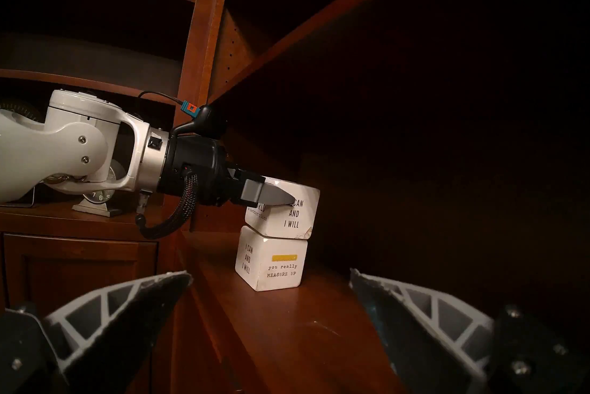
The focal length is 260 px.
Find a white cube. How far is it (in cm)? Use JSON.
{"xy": [268, 263], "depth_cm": 35.5}
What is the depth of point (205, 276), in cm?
37.4
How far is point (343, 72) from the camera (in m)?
0.283
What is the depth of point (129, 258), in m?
0.580
